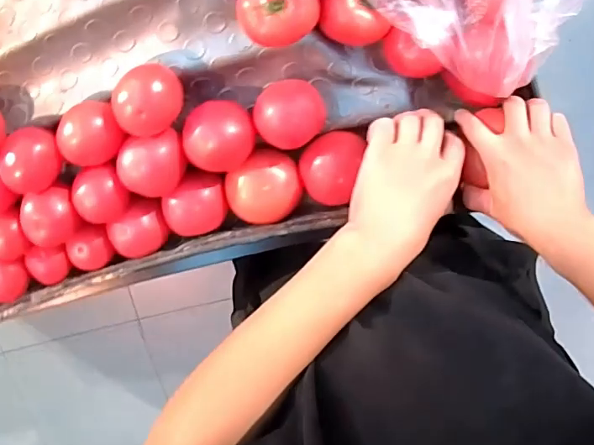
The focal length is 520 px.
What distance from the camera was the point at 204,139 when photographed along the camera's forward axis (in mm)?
478

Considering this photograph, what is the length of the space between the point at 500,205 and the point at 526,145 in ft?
0.20

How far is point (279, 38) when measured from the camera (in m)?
0.42

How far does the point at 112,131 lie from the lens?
0.48m

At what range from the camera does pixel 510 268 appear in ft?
1.64

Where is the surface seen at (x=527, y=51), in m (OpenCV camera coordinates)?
(0.187, -0.155, 0.394)

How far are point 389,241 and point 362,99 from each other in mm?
167

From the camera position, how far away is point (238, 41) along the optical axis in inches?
18.29

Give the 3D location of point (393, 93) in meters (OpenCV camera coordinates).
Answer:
(0.095, -0.135, 0.517)

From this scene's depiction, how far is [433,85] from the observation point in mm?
534

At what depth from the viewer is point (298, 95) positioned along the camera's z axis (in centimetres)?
48.0

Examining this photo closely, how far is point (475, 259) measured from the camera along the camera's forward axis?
0.50 metres

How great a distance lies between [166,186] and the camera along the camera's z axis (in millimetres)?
512

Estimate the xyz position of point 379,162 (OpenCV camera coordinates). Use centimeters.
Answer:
(7.0, -5.3, 44.5)
